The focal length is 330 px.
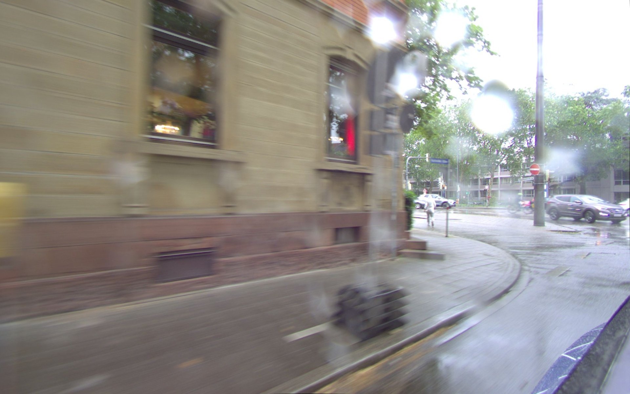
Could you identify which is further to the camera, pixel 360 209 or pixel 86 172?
pixel 360 209

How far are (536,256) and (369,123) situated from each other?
589cm

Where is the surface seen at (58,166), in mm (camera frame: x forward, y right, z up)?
(3507, -2719, 274)

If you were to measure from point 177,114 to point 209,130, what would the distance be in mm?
523

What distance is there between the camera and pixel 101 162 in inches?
148

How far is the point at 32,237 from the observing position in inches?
130

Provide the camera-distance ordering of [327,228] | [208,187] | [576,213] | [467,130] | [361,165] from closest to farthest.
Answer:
[208,187] → [327,228] → [361,165] → [576,213] → [467,130]

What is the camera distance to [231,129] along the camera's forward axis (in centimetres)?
481

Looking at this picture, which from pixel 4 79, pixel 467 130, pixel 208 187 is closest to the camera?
pixel 4 79

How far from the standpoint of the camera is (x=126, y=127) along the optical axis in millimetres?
15302

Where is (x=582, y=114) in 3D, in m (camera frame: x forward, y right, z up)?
(53.68, 44.81, 12.54)

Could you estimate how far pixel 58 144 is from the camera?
3499mm

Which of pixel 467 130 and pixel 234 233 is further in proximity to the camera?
pixel 467 130

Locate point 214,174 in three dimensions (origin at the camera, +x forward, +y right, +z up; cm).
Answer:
(464, -137, 26)

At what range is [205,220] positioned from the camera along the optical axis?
176 inches

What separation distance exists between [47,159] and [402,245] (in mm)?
6366

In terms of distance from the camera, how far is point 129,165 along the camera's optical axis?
12.8 feet

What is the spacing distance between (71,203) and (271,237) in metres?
2.59

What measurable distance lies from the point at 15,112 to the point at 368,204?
216 inches

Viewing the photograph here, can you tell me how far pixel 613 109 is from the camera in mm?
46626

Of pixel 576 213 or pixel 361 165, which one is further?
pixel 576 213

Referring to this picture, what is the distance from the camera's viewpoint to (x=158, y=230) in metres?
4.09

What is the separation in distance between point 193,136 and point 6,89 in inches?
77.6
